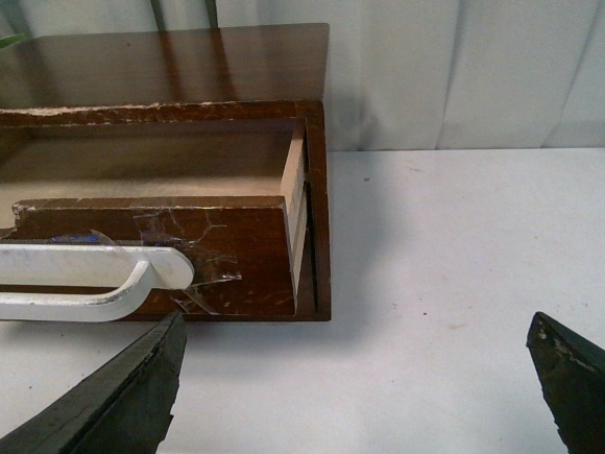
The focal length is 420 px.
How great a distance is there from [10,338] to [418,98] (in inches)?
21.91

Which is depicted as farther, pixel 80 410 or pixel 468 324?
pixel 468 324

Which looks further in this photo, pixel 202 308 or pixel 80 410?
pixel 202 308

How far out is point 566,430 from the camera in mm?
85

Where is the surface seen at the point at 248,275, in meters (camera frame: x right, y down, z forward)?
(-0.028, 0.026, 0.222)

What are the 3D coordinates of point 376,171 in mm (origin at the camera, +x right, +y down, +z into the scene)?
(108, -81, 605)

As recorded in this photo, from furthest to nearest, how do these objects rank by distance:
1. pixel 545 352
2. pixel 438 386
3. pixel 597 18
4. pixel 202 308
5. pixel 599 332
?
pixel 597 18, pixel 599 332, pixel 438 386, pixel 202 308, pixel 545 352

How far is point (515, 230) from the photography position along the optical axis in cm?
48.0

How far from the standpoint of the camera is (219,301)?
0.777ft

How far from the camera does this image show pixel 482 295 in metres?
0.401

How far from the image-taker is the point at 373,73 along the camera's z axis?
0.564m

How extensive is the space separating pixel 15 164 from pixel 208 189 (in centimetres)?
21.7

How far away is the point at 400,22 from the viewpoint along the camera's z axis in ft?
1.693

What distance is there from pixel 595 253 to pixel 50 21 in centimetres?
73.7

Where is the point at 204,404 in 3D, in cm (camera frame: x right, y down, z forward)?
(-7.7, 14.0, 32.9)

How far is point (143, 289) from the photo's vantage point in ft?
0.691

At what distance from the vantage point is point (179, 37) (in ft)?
1.540

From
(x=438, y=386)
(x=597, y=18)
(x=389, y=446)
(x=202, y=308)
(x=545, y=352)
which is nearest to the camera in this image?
(x=545, y=352)

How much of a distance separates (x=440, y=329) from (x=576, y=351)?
30.8cm

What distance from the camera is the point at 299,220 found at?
0.889 ft

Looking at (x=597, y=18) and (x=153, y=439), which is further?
(x=597, y=18)

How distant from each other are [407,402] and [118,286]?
22.7 centimetres

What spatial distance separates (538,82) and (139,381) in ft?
2.059
